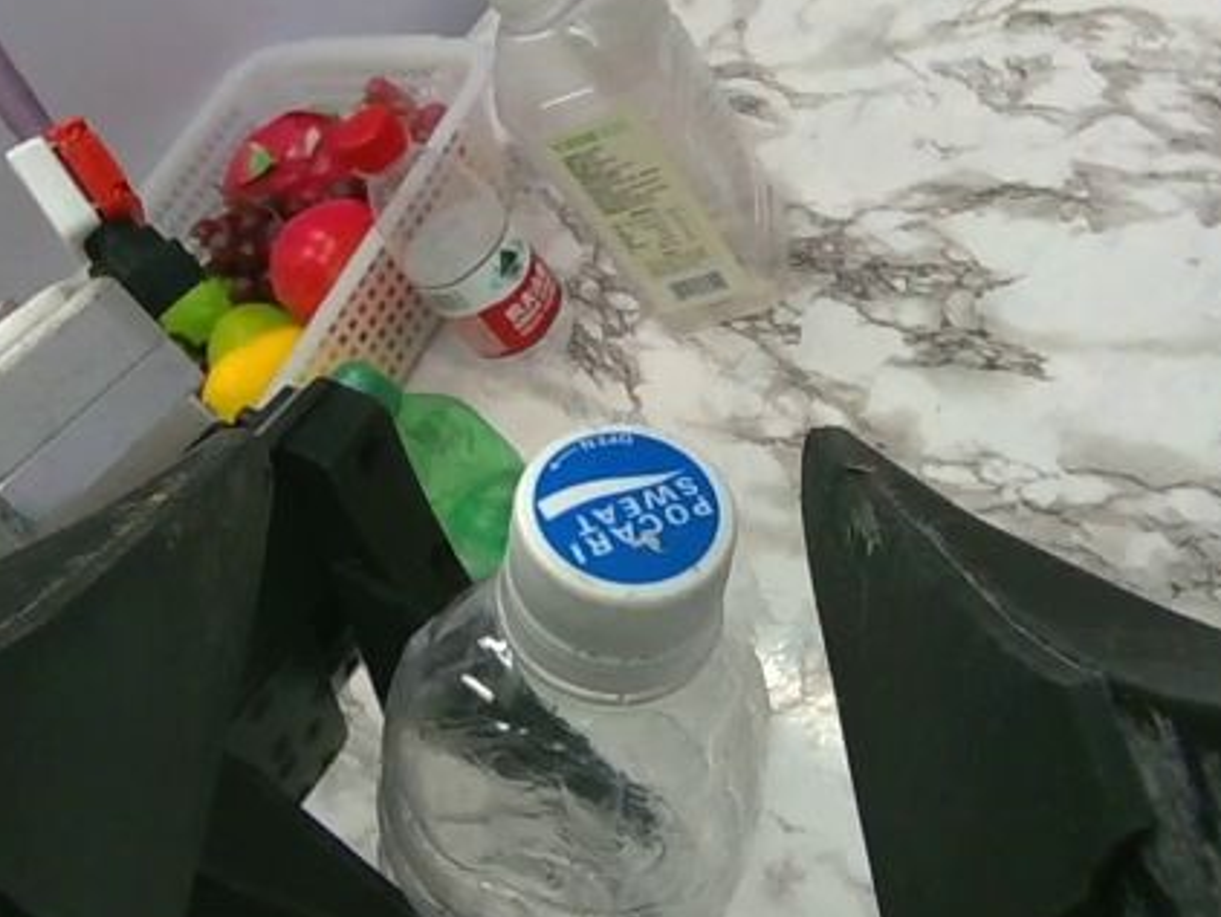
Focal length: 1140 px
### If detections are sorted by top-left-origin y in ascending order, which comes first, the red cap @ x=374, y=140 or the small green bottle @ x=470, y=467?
the red cap

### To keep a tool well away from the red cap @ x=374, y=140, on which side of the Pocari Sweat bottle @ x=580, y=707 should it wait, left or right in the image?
right

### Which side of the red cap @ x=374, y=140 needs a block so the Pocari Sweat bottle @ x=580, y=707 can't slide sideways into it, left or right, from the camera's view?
right

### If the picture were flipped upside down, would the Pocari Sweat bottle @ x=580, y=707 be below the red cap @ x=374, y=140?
no

